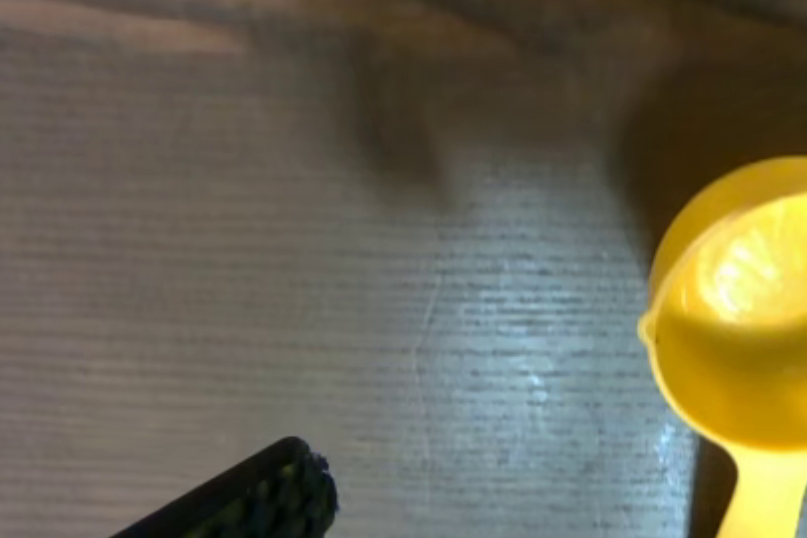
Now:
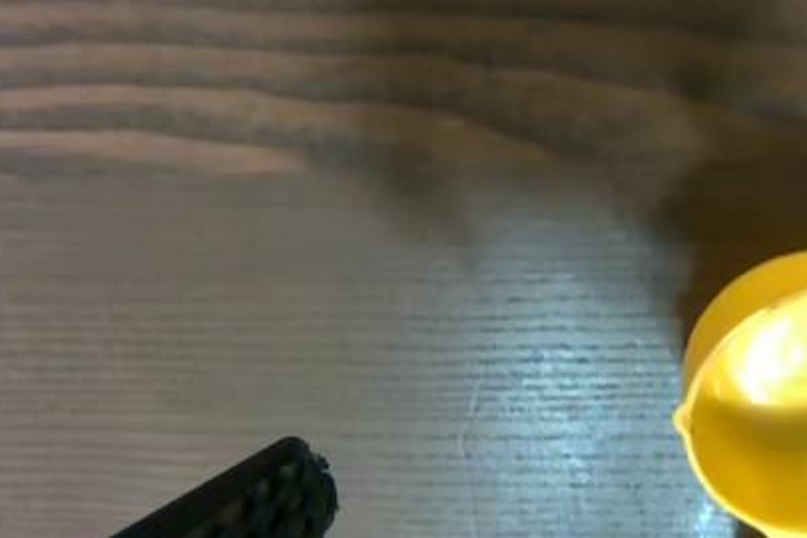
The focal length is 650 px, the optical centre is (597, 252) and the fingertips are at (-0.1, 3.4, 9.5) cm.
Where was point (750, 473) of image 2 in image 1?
[715, 391]
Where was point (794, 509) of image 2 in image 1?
[759, 428]
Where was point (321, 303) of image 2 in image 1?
[263, 203]
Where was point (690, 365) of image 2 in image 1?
[656, 277]
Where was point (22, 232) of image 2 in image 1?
out of view
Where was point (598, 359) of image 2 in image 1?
[562, 271]
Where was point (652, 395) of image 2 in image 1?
[616, 311]
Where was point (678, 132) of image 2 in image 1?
[654, 28]
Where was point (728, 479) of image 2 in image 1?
[692, 396]
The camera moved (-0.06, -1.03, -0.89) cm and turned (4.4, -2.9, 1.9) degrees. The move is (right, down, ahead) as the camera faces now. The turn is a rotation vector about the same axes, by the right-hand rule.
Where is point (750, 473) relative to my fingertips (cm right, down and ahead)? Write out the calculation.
Match in image 1: (715, 391)
Lens distortion: small
With the camera's turn undone = (715, 391) rotated by (-4.4, 2.9, -1.9) degrees = (758, 441)
Shift in y = 441 - 473 = -32 px
Pixels from centre = 441 - 252 = 189 px
Depth = (focal length * move down - pixels from centre * move ahead) / shift = (650 * (-1.03) - 189 * (-0.89)) / (-32) = (-669.5 - (-168.21)) / (-32) = -501.29 / (-32) = 15.7 cm
Right of the camera = (x - centre x) * depth / focal length = (750 - 597) * 15.7 / 650 = 3.7 cm
Down from the camera = (y - centre y) * depth / focal length = (473 - 252) * 15.7 / 650 = 5.3 cm
From the fingertips = (right, down, depth) - fingertips = (3.7, 5.3, 15.7) - (-0.1, 3.4, 9.5) = (3.8, 1.9, 6.2) cm
If I closed now, would that point be between the fingertips? no
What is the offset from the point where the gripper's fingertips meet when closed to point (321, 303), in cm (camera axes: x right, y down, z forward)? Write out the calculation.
Match in image 1: (263, 203)
Lens distortion: small
With the camera's turn undone = (263, 203) rotated by (-4.4, 2.9, -1.9) degrees = (304, 264)
Shift in y = 264 - 303 = -39 px
Pixels from centre = 264 - 252 = 12 px
Depth = (focal length * move down - pixels from centre * move ahead) / shift = (650 * (-1.03) - 12 * (-0.89)) / (-39) = (-669.5 - (-10.68)) / (-39) = -658.82 / (-39) = 16.9 cm
Right of the camera = (x - centre x) * depth / focal length = (321 - 597) * 16.9 / 650 = -7.2 cm
Down from the camera = (y - centre y) * depth / focal length = (303 - 252) * 16.9 / 650 = 1.3 cm
From the fingertips = (right, down, depth) - fingertips = (-7.2, 1.3, 16.9) - (-0.1, 3.4, 9.5) = (-7.1, -2.1, 7.4) cm
If I closed now, would that point be between the fingertips? no
